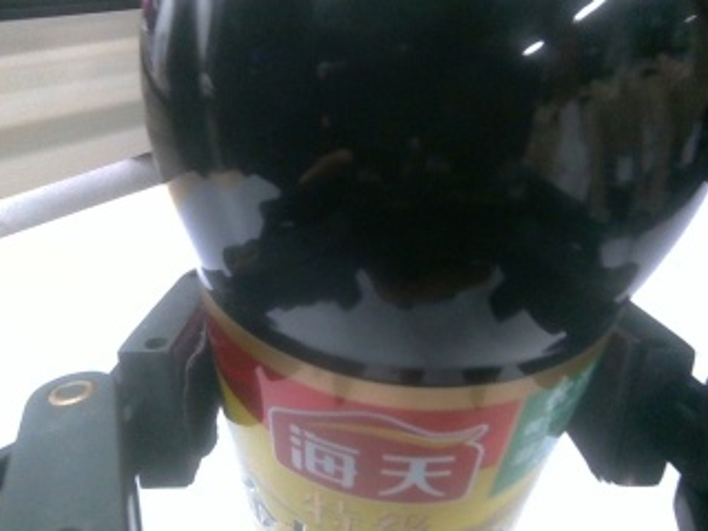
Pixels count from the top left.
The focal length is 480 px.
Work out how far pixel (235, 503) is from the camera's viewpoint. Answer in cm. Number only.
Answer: 16.8
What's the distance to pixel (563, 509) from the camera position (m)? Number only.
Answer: 0.173
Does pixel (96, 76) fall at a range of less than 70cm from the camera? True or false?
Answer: False
